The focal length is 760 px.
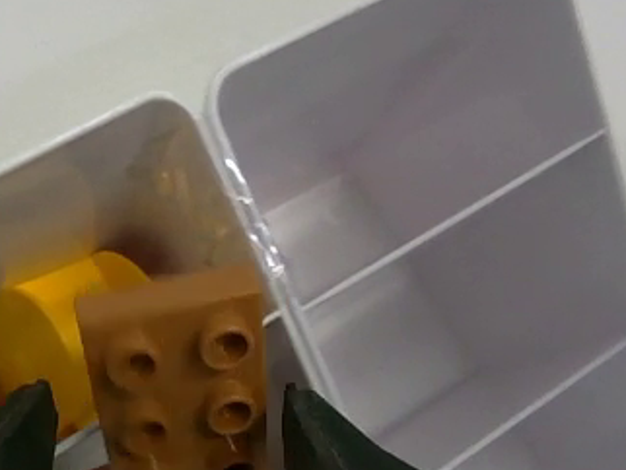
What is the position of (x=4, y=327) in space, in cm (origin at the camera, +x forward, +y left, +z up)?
(18.9, 8.0, -2.4)

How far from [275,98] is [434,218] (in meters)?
0.107

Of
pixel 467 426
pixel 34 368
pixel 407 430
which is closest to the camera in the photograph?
pixel 34 368

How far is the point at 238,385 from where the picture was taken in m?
0.140

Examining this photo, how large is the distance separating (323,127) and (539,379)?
0.096 meters

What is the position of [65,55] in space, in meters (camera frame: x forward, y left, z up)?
(0.289, 0.095, 0.069)

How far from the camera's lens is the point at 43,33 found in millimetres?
290

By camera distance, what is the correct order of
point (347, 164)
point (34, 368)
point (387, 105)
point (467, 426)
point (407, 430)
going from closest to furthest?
1. point (34, 368)
2. point (467, 426)
3. point (387, 105)
4. point (407, 430)
5. point (347, 164)

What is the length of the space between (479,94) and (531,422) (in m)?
0.123

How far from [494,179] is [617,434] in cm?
8.6

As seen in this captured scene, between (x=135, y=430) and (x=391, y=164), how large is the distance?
0.166 m

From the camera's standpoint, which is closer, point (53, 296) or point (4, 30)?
point (53, 296)

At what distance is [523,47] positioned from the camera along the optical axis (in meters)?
0.210

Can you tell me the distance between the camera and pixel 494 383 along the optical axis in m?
0.273

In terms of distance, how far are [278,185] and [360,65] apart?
0.080 m

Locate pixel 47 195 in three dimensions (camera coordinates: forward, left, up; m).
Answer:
(0.153, 0.055, 0.008)

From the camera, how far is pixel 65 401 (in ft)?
0.598

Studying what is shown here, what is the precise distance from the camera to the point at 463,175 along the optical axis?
0.251 meters

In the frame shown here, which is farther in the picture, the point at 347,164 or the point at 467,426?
the point at 347,164

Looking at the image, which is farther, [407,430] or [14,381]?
[407,430]

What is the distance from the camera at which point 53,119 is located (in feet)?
0.918

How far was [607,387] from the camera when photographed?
23.7 centimetres

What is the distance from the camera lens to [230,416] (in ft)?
0.467
